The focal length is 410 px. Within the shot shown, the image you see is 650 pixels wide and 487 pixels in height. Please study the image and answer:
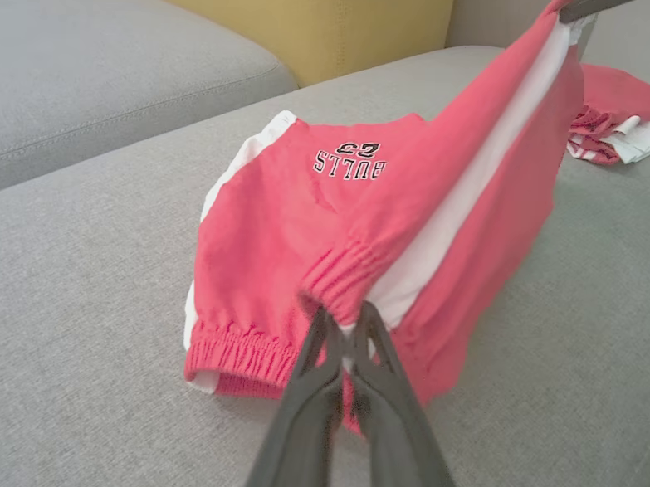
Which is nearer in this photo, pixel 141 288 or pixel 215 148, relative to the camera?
pixel 141 288

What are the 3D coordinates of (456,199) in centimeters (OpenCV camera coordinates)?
(4.4, -1.5, 13.4)

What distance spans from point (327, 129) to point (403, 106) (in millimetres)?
119

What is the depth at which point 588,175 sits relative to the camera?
0.373 meters

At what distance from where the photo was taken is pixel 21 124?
505mm

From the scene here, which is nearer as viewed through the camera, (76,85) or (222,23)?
(76,85)

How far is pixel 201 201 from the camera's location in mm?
324

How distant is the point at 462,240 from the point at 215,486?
6.11 inches

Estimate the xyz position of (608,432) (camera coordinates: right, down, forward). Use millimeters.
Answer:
(163, 108, 212)

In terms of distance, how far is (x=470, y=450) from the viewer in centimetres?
19.6

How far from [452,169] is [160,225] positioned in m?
0.237

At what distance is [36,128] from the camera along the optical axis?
50.9cm

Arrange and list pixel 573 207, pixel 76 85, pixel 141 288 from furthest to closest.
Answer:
pixel 76 85, pixel 573 207, pixel 141 288

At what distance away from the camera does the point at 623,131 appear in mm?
397

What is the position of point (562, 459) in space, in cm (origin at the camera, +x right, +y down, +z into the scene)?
(12.7, 11.5, 19.9)

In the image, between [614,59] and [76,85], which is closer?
[76,85]

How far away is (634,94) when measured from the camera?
1.484 ft

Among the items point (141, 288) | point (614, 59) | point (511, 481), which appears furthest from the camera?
point (614, 59)

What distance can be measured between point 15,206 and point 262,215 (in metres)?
0.219

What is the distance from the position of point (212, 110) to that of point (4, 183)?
0.909 feet

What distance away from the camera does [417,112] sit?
0.444 metres

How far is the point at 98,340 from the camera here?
0.231 m

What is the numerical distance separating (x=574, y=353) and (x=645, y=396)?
50 millimetres
